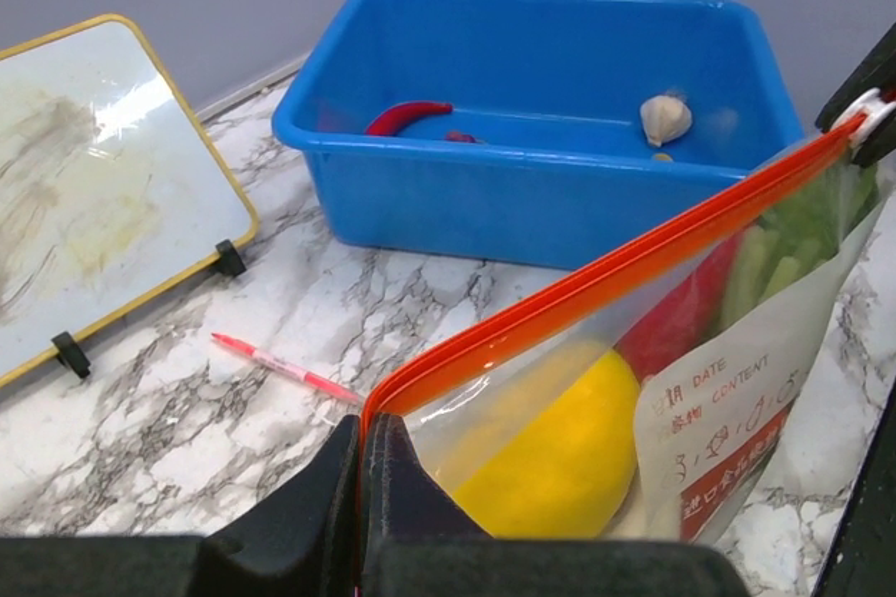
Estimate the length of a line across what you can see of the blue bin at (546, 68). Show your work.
True span ≈ 38.0 cm
Opposite edges: (276, 134), (800, 134)
Span in pixels = 800 - 276 = 524 px
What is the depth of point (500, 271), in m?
0.54
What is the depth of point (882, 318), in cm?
49.3
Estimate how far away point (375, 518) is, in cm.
8.4
